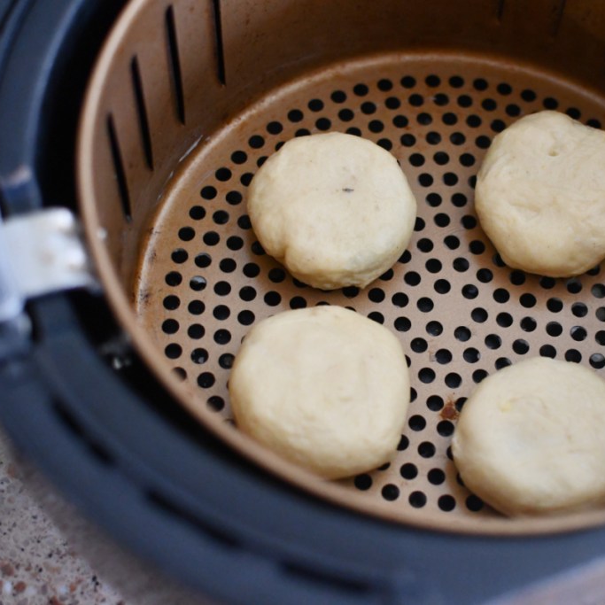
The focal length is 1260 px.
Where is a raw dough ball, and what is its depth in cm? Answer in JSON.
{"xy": [546, 439], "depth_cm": 39.4}
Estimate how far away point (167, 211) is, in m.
0.435
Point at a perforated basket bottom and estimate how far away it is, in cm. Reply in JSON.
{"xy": [461, 276], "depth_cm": 43.5}
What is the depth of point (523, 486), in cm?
38.4
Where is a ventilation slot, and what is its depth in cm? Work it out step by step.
Position in the image: (174, 65)
Opposite edges: (167, 6), (182, 123)
Apparent size = √((182 − 167)² + (123 − 6)²) = 118 px
True size ≈ 3.9 cm
Distance = focal length × true size / apparent size = 1260 × 3.9 / 118 = 41.6 cm
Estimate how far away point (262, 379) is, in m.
0.391
